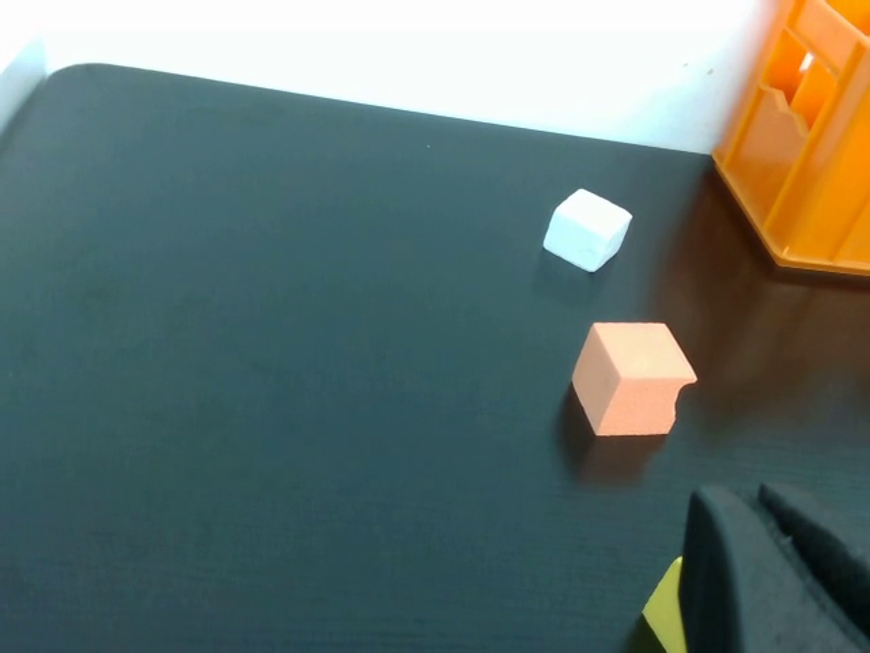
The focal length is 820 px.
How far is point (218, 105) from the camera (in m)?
0.560
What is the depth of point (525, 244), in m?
0.494
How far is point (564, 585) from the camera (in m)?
0.313
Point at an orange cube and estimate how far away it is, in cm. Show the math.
Pixel: (632, 370)
Endpoints: (572, 378), (696, 378)
Span in pixels = 696 − 572 = 124 px
True span ≈ 5.9 cm
Depth = focal length × true span / span in pixels = 820 × 5.9 / 124 = 39.0 cm
